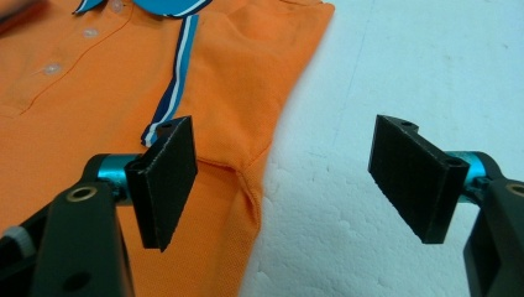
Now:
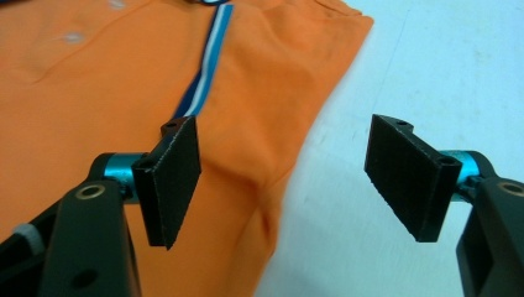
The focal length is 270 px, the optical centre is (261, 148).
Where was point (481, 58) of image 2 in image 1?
[452, 63]
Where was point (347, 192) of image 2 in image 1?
[308, 254]
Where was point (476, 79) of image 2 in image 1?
[449, 88]
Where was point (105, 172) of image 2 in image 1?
on the gripper
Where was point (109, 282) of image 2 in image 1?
on the gripper
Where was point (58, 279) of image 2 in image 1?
on the gripper
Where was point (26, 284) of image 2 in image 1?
on the gripper
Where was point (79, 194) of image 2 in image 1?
on the gripper
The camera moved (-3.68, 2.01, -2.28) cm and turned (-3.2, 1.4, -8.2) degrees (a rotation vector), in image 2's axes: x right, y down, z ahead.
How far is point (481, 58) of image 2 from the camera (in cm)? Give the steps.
Match in image 1: (452, 63)
Lens distortion: small
With the camera's turn undone = (452, 63) rotated by (3.2, -1.4, 8.2) degrees = (456, 76)
Shift in x = 456 - 481 = -25 px
Pixels from centre = 456 - 261 = 195 px
Depth = (focal length * move right - pixels from centre * move ahead) / shift = (270 * (-3.68) - 195 * (-2.28)) / (-25) = (-993.6 - (-444.6)) / (-25) = -549 / (-25) = 22.0 cm
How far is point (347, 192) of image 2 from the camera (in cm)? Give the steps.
Match in image 1: (308, 254)
Lens distortion: small
With the camera's turn undone = (308, 254) rotated by (3.2, -1.4, 8.2) degrees = (286, 242)
Shift in x = 286 - 347 = -61 px
Pixels from centre = 286 - 261 = 25 px
Depth = (focal length * move right - pixels from centre * move ahead) / shift = (270 * (-3.68) - 25 * (-2.28)) / (-61) = (-993.6 - (-57)) / (-61) = -936.6 / (-61) = 15.4 cm
